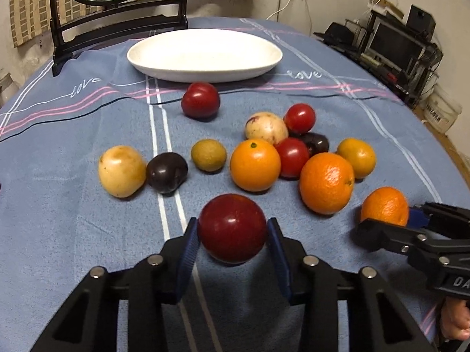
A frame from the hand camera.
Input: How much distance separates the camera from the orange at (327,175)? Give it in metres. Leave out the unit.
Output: 0.123
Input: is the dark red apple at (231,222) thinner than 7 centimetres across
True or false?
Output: true
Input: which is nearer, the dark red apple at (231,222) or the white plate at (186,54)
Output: dark red apple
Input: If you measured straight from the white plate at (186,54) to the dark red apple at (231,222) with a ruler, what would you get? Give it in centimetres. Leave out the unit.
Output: 32.2
